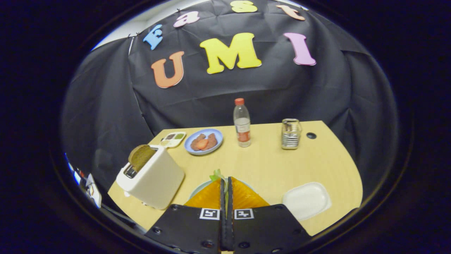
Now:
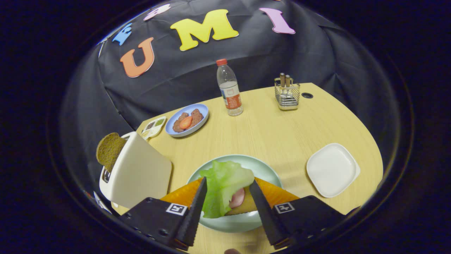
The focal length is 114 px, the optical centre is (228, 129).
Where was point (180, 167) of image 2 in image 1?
[190, 178]
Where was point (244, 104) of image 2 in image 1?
[253, 138]
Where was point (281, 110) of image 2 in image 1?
[282, 148]
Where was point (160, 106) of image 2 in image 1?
[181, 120]
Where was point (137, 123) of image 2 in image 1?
[157, 129]
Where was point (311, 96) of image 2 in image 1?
[315, 136]
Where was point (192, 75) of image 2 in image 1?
[215, 99]
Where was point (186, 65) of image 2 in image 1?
[211, 89]
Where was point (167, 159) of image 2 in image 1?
[181, 170]
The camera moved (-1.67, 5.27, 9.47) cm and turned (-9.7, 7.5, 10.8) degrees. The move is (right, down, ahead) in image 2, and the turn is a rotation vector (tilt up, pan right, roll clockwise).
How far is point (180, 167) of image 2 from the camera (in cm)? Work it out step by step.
Same point in image 1: (190, 178)
Lens distortion: too large to triangulate
Estimated depth ≈ 30.0 cm
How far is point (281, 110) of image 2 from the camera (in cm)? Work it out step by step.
Same point in image 1: (282, 148)
Lens distortion: too large to triangulate
Estimated depth ≈ 39.6 cm
